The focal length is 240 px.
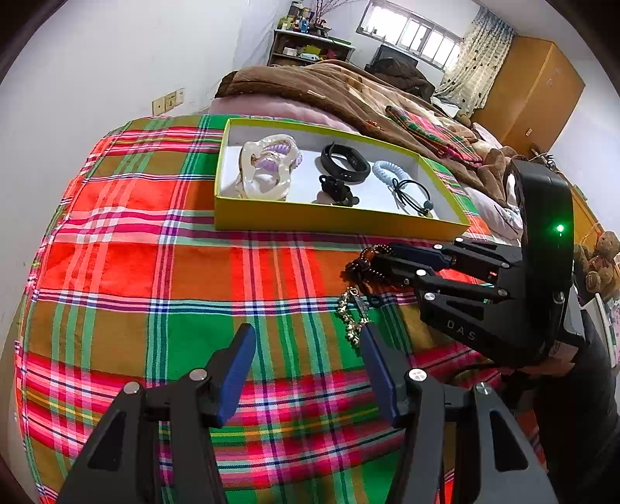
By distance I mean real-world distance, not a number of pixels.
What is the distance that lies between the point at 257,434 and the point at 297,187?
210mm

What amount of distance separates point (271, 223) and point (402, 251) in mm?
110

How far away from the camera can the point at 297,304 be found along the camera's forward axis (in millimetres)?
161

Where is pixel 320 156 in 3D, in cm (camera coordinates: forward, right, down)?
(26.5, 1.7, -13.2)

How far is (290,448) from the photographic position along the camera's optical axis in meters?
0.106

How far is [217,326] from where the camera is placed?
0.137 m

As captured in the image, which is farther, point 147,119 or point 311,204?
point 147,119

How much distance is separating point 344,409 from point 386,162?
307 mm

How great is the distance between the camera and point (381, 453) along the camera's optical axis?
0.364ft

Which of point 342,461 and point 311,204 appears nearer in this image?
point 342,461

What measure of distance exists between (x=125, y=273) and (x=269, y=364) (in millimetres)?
117

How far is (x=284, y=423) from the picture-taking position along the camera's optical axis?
11.5cm

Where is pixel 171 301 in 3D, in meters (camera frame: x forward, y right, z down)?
(0.136, -0.088, 0.022)

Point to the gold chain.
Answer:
[351,318]

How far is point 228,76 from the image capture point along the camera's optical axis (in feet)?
1.325

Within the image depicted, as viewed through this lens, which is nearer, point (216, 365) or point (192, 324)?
point (216, 365)

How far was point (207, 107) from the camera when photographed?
1189 millimetres

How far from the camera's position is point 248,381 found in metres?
0.125
